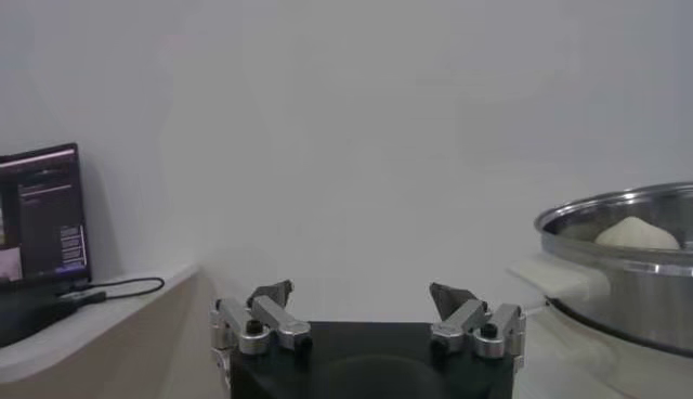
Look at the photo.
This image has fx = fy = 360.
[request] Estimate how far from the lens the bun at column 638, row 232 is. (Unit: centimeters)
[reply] 39 cm.
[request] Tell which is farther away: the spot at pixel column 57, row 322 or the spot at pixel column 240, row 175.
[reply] The spot at pixel column 240, row 175.
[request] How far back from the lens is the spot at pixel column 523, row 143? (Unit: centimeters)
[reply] 62 cm.
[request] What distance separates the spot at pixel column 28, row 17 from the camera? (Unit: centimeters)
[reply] 63 cm.
